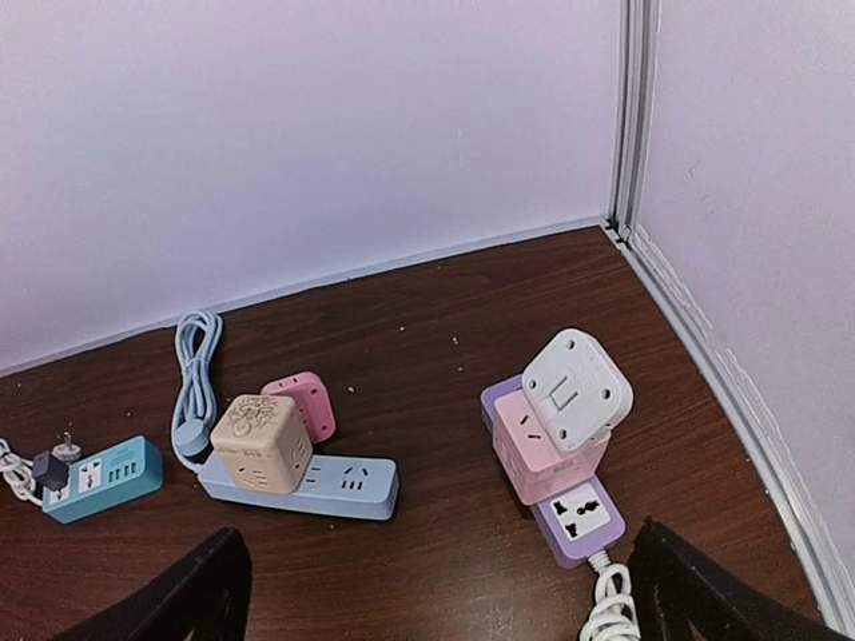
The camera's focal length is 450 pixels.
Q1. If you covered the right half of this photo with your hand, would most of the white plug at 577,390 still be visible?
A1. no

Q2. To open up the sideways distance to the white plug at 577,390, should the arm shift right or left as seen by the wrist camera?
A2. left

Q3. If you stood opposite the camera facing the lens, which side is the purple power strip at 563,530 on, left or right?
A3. left

